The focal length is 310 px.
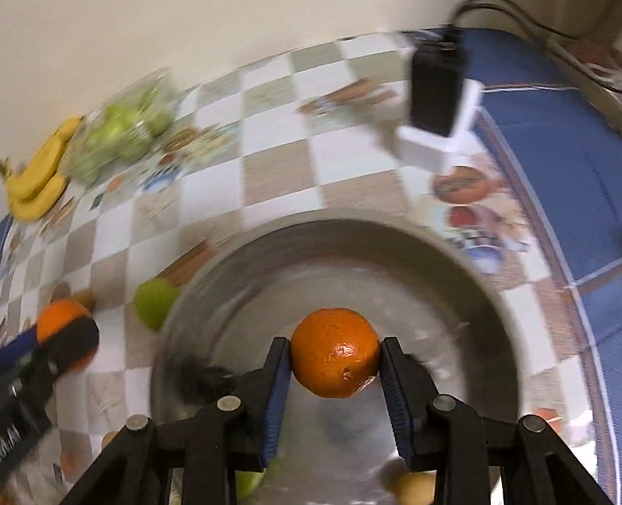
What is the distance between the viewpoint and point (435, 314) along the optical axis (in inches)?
7.25

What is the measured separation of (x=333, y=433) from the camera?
170 millimetres

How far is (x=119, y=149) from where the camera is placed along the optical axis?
1.032 ft

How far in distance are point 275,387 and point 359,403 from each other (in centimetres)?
11.2

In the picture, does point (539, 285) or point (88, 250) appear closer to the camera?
point (539, 285)

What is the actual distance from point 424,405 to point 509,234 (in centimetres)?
17.9

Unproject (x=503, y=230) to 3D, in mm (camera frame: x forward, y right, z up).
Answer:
(198, 144, 18)

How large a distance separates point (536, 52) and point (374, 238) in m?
0.42

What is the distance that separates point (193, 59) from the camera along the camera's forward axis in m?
0.35

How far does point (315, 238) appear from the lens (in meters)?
0.20

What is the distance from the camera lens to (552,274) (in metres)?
0.17

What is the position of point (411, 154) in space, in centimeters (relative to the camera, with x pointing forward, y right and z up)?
(23.2, 8.1, 8.1)

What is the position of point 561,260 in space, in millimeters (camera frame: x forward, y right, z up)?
(176, 189, -3)

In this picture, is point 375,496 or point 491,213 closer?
point 375,496

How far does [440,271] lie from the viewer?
0.583 feet

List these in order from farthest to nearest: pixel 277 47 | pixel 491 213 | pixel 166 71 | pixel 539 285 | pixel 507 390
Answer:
pixel 277 47
pixel 166 71
pixel 491 213
pixel 539 285
pixel 507 390

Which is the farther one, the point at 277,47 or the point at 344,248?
the point at 277,47

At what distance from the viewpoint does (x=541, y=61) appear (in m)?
0.28

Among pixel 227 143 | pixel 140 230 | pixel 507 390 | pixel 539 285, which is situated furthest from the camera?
pixel 227 143

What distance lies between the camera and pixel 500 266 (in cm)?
18.8

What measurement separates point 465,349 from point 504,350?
0.093 ft

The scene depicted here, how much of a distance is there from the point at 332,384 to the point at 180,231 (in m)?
0.22

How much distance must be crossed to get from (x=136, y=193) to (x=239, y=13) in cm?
26.7
